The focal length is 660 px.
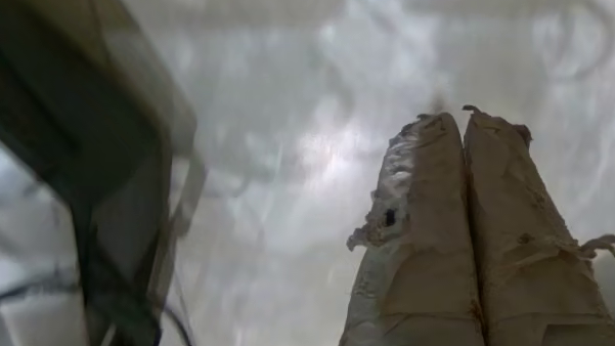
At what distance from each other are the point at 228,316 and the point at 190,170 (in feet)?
0.618

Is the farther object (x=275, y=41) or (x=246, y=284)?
(x=246, y=284)

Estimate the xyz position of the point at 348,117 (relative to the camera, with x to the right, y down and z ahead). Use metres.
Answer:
(0.041, -0.053, 0.626)

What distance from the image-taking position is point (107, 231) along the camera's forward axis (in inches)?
19.31

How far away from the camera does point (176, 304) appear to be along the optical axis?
2.501 ft

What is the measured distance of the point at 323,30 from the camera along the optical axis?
586 mm

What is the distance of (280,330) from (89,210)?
36.1 centimetres

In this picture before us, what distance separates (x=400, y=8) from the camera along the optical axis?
56.6 centimetres

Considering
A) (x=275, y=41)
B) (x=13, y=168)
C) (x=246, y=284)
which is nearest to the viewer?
(x=13, y=168)

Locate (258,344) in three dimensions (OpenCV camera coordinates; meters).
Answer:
(-0.053, 0.198, 0.781)

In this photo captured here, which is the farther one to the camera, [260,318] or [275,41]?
[260,318]

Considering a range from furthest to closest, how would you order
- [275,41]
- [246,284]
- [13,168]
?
1. [246,284]
2. [275,41]
3. [13,168]

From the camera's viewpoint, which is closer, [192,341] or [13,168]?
[13,168]

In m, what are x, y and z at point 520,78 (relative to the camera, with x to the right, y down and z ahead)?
(0.196, -0.087, 0.586)

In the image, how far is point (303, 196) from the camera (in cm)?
67.5

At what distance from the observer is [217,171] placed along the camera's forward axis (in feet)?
2.200

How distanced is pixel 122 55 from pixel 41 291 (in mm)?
240

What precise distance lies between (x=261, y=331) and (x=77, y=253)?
34.1 cm

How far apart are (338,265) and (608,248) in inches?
11.49

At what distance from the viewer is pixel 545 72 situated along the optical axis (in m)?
0.581

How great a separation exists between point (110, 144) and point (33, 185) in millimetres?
89

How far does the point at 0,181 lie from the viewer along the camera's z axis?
427 millimetres

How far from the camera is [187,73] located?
24.55 inches
